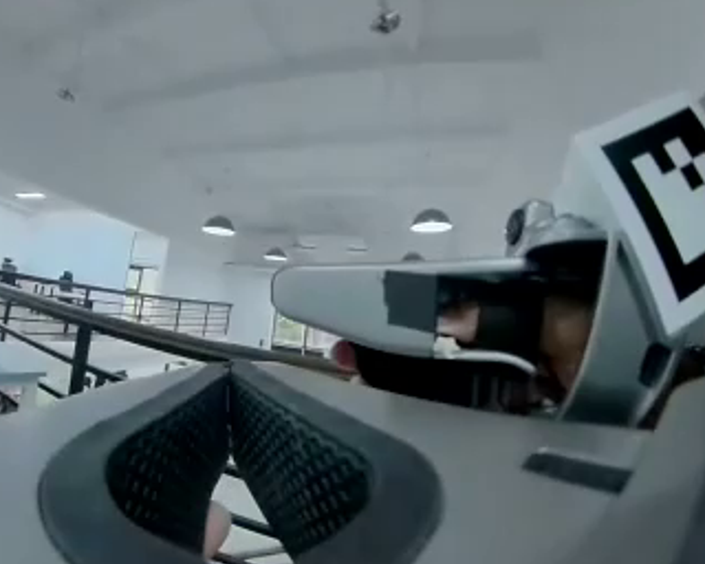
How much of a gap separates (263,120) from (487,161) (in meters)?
3.412

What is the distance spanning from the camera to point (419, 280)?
0.459 ft

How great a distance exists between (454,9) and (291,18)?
1.474m

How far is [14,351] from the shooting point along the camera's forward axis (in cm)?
92.9

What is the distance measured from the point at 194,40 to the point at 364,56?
67.93 inches

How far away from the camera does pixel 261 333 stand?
6138 mm

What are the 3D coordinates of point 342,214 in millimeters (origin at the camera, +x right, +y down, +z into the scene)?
(-163, -1310, 6585)

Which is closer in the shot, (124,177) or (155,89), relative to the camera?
(155,89)

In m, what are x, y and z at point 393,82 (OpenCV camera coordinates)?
(0.565, -2.121, 3.343)

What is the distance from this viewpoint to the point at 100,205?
140.13 inches

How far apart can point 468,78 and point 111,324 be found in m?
3.954

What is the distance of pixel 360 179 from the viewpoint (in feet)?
17.975

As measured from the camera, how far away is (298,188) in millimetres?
5782

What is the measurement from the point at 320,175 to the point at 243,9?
3223mm

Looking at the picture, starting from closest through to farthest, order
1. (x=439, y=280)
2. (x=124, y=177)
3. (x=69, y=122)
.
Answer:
1. (x=439, y=280)
2. (x=69, y=122)
3. (x=124, y=177)

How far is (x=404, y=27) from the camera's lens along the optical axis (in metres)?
2.621

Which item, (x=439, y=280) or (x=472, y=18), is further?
(x=472, y=18)

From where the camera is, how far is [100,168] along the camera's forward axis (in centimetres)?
335.7

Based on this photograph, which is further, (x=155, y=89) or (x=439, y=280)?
(x=155, y=89)

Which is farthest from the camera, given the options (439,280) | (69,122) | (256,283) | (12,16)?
(256,283)

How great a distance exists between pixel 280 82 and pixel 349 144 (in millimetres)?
1518

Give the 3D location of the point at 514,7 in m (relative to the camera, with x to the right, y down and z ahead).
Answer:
(1.646, -2.253, 2.405)

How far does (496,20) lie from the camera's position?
2568 millimetres
